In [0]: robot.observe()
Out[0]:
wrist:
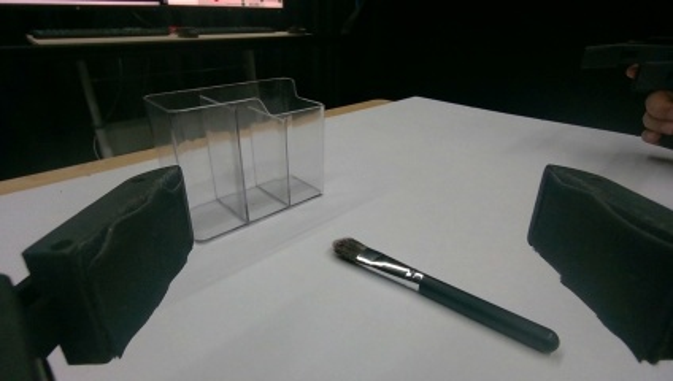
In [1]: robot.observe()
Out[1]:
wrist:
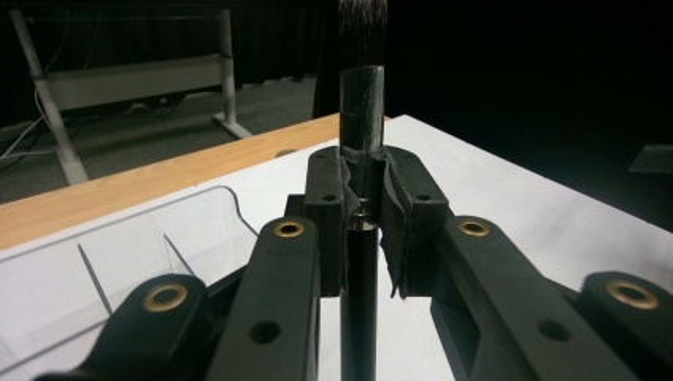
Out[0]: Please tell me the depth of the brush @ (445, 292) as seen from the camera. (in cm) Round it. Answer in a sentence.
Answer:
Its depth is about 20 centimeters.
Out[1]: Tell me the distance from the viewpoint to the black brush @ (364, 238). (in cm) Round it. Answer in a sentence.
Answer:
It's about 10 centimeters away.
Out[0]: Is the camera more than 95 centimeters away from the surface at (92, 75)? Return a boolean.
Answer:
True
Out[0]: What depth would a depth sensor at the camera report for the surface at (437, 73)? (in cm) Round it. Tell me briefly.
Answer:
120 centimeters.
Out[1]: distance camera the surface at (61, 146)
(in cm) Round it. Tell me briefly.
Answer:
Around 134 centimeters.
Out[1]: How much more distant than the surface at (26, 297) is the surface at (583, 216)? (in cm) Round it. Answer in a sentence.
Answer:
It's 27 centimeters deeper.
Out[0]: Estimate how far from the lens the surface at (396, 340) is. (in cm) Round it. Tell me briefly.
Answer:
Around 18 centimeters.
